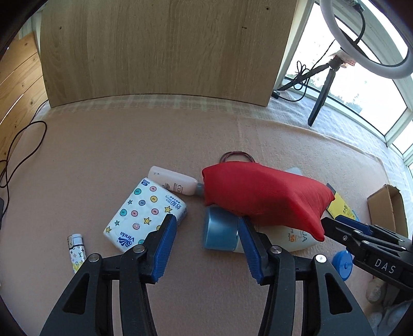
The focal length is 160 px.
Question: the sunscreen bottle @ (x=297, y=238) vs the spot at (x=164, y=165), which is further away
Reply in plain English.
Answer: Looking at the sunscreen bottle @ (x=297, y=238) and the spot at (x=164, y=165), the one further back is the spot at (x=164, y=165).

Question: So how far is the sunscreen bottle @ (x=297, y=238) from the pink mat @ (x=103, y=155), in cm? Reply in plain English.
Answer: Measured in 3D, the distance from the sunscreen bottle @ (x=297, y=238) to the pink mat @ (x=103, y=155) is 26.8 centimeters.

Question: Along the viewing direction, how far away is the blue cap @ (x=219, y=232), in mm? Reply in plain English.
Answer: Looking through the camera, the blue cap @ (x=219, y=232) is about 135 millimeters away.

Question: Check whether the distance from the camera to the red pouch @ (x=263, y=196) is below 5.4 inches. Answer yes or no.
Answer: Yes.

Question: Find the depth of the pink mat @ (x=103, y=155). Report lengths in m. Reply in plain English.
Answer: In camera coordinates, the pink mat @ (x=103, y=155) has a depth of 0.190 meters.

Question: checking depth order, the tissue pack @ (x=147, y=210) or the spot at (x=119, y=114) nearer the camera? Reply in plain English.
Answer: Measured from the camera, the closer of the tissue pack @ (x=147, y=210) and the spot at (x=119, y=114) is the tissue pack @ (x=147, y=210).

